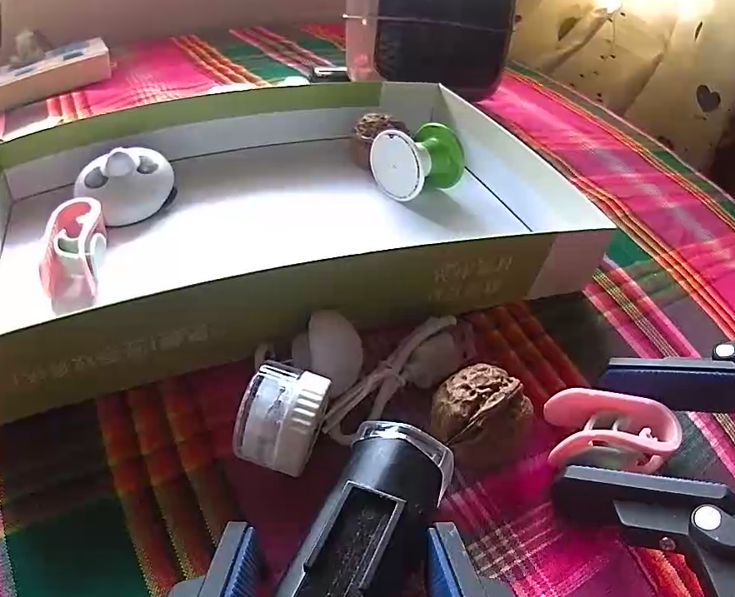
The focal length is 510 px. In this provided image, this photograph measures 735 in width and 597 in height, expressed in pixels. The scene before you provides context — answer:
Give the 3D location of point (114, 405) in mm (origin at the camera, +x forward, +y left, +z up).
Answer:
(139, 76, -30)

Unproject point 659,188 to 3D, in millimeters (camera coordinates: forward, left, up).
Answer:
(331, -213, 91)

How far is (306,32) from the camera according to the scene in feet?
1.64

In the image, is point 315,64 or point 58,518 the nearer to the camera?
point 58,518

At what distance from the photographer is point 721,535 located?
88 mm

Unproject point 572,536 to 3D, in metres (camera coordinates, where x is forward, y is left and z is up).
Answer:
(0.128, -0.061, -0.066)

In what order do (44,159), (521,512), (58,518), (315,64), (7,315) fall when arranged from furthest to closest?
(315,64)
(44,159)
(7,315)
(521,512)
(58,518)

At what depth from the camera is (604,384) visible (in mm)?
166

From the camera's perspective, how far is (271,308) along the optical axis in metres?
0.14

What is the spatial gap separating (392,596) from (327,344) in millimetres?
69

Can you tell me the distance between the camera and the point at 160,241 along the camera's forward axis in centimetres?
19.6

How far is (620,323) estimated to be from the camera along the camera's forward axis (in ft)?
0.67

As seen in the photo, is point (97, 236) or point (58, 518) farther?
point (97, 236)

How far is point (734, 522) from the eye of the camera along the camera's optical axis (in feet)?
0.29

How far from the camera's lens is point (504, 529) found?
12.8cm

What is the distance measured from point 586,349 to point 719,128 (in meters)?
0.86

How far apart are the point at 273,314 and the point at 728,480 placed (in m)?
0.17

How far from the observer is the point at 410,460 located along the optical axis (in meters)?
0.12

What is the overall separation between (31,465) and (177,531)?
0.168 feet

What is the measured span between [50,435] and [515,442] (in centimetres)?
13.6

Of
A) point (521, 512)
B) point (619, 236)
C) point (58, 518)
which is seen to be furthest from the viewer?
point (619, 236)

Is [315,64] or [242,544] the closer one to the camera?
[242,544]

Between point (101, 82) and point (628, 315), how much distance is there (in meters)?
0.40
